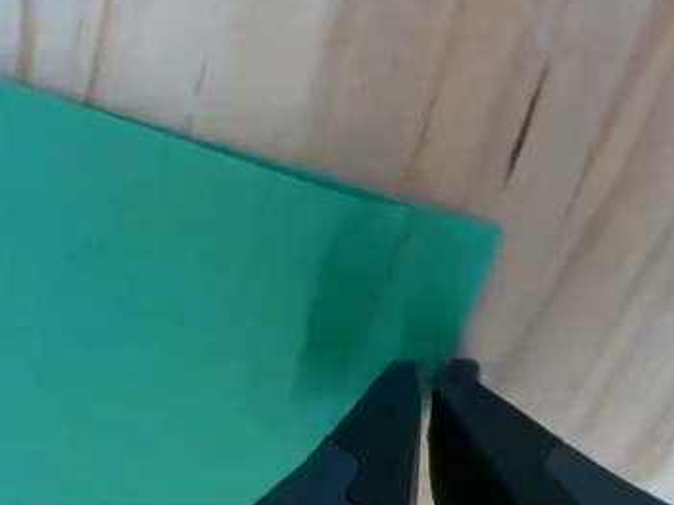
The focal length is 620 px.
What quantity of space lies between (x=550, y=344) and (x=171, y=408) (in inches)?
2.87

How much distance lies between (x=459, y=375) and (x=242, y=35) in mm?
63

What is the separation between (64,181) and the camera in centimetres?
10.4

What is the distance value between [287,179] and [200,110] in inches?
0.73

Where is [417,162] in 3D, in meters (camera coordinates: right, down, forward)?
(0.014, -0.015, 0.106)

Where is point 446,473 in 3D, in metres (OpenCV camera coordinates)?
(0.015, 0.029, 0.081)

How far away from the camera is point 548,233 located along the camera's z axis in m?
0.109

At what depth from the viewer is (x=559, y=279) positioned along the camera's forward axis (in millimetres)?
112

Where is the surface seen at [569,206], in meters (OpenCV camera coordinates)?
(0.040, -0.008, 0.107)

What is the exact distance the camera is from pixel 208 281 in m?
0.109

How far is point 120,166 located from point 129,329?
30 mm

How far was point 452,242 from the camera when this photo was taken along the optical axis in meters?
0.108

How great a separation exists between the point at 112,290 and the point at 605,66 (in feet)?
0.297

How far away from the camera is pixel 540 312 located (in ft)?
0.374

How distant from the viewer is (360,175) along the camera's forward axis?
108mm

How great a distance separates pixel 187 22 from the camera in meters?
0.101

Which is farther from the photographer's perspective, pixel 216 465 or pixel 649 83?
pixel 216 465

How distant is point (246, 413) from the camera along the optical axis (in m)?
0.118

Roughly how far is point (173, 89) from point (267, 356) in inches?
1.93
